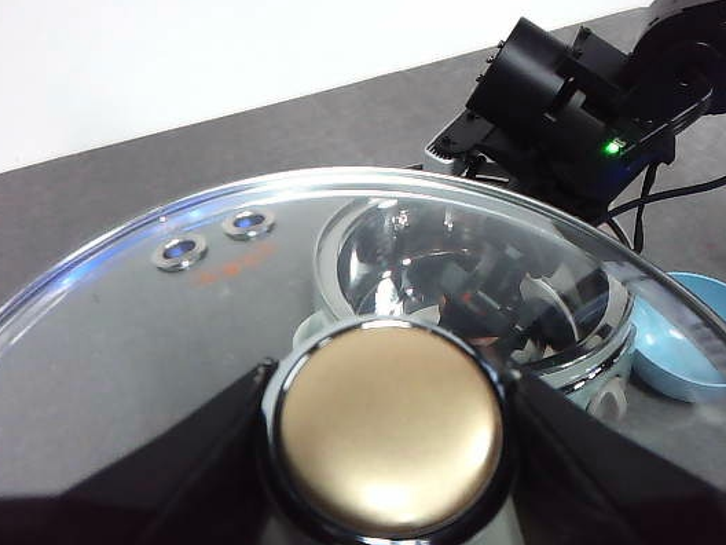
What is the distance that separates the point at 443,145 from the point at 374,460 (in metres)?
0.322

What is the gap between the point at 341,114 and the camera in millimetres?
878

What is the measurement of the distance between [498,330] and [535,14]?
3.204 feet

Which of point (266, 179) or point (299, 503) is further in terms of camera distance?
point (266, 179)

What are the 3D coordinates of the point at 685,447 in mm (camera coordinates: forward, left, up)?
(152, -79, -43)

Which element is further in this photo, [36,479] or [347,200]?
[347,200]

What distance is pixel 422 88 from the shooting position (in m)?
0.922

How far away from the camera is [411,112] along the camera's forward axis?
0.874 m

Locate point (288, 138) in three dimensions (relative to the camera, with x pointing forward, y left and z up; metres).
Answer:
(0.838, 0.101, 0.181)

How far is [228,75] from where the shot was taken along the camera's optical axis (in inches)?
34.04

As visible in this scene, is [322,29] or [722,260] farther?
[322,29]

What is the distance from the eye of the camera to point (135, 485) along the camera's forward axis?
3.29 inches

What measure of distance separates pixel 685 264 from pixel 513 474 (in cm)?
60.2

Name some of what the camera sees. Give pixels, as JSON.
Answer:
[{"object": "glass lid", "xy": [143, 330]}]

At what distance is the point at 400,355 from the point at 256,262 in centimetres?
9.1

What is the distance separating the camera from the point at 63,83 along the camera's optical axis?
0.775 m

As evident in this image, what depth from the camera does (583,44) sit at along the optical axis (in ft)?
1.145

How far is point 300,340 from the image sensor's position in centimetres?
17.8
